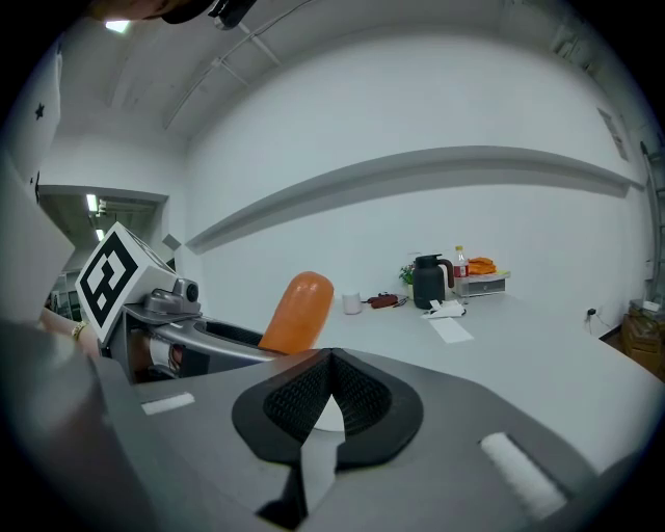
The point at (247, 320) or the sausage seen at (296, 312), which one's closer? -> the sausage seen at (296, 312)
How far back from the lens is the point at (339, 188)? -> 899 millimetres
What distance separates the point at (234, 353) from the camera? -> 81 millimetres
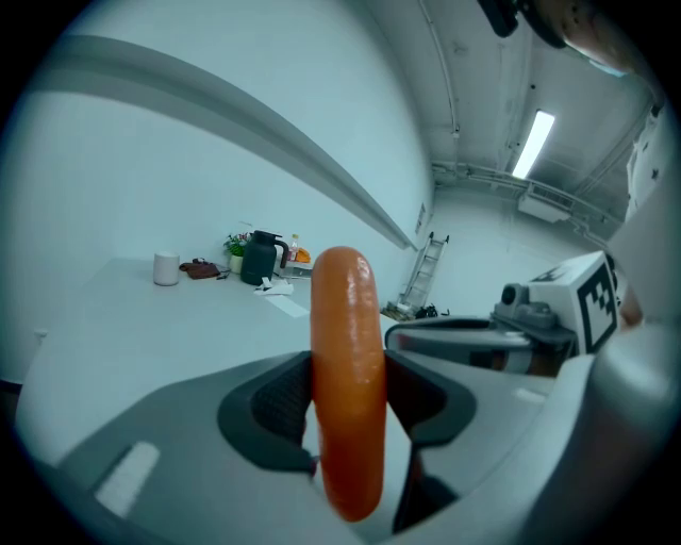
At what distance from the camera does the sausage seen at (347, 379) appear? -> 70 millimetres
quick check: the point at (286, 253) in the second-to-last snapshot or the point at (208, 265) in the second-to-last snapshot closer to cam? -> the point at (286, 253) in the second-to-last snapshot
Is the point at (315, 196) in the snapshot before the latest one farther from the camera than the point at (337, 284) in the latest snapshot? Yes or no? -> yes
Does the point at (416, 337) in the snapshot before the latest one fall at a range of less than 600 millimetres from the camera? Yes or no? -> yes
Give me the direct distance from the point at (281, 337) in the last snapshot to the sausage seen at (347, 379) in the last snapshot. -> 327 millimetres
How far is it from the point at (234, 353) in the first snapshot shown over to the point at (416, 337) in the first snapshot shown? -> 457 millimetres
